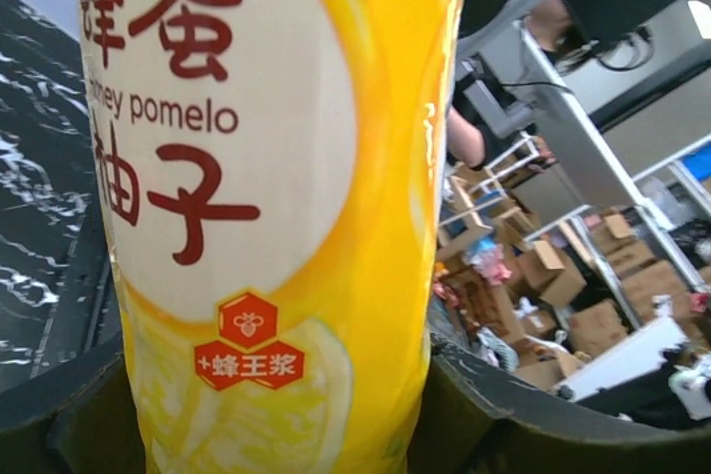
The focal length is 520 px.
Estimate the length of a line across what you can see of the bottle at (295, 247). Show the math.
Actual size: about 4.7 cm
Edges: (115, 247), (433, 247)
Size in pixels = 433 - 115 = 318 px
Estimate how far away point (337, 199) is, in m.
0.066
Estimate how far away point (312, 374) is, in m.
0.078
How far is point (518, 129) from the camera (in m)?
0.921
